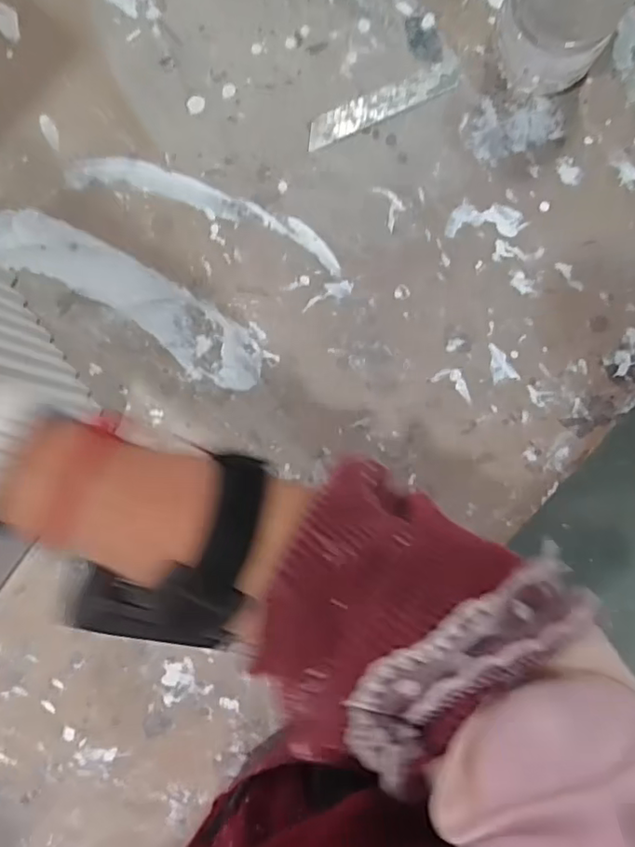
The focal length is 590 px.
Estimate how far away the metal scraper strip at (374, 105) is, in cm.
35.5
